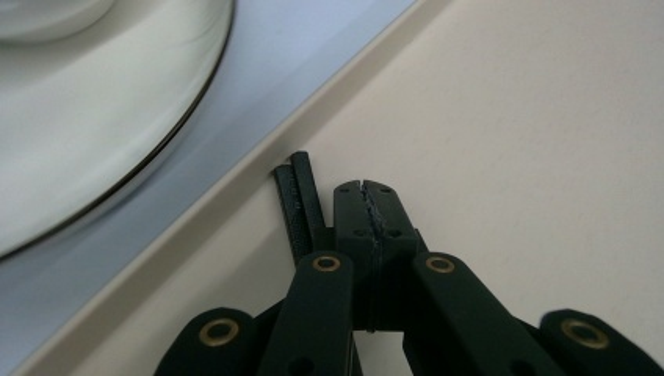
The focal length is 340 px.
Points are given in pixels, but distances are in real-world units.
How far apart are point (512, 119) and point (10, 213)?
0.590ft

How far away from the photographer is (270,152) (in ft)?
0.39

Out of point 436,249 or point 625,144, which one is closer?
point 436,249

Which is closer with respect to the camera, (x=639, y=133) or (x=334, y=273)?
(x=334, y=273)

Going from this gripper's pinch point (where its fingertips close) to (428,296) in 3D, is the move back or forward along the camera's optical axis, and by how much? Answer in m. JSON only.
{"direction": "back", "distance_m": 0.051}

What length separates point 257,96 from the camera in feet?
0.44

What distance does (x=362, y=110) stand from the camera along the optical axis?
0.441 feet

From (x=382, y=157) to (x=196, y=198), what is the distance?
0.07 meters

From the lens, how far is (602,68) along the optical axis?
0.15 m

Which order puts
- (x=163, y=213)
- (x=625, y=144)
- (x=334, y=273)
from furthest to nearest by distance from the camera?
(x=625, y=144) > (x=163, y=213) > (x=334, y=273)

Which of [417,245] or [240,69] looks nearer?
[417,245]

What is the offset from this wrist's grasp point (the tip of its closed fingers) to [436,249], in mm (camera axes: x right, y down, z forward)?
(26, 14, 4)

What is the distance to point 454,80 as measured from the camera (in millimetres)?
144

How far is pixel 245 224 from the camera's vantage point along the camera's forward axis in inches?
4.52

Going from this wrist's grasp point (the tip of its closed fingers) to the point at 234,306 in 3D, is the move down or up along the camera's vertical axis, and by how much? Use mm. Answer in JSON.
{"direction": "down", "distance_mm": 29}

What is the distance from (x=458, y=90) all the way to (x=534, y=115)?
0.03 meters

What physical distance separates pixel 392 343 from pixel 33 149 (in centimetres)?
13.1

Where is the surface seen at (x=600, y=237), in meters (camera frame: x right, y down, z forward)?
(0.099, 0.018, 0.124)

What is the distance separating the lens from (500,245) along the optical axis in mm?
120

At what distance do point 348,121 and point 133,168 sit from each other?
0.08 metres

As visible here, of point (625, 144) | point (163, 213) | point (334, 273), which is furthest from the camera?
point (625, 144)

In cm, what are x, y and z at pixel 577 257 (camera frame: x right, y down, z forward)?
(8.8, 2.5, 12.1)

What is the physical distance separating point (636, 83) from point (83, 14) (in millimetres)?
238

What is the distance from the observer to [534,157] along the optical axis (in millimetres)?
134

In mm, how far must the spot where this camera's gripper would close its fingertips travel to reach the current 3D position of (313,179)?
20

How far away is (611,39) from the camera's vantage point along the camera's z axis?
0.524ft

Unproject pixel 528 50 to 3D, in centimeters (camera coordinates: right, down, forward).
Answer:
(8.9, -6.2, 15.3)
